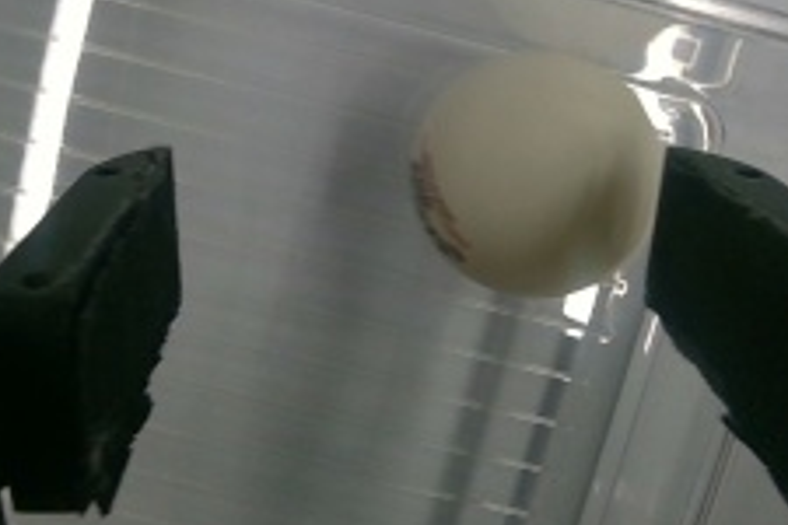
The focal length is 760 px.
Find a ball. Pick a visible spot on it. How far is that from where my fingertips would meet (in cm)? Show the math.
Where the fingertips would meet: pixel (415, 201), depth: about 11.4 cm
Ball: pixel (527, 166), depth: about 11.4 cm
Forward = object depth - fingertip depth = 11.4 - 11.4 = 0.0 cm
Right of the fingertips: about 1.7 cm
Down from the fingertips: about -0.5 cm
Distance = sqrt(forward^2 + right^2 + down^2) = sqrt(0.0^2 + 1.7^2 + (-0.5)^2) = 1.8 cm
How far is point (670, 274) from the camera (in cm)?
9.7
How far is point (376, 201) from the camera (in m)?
0.156
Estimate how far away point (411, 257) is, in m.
0.158
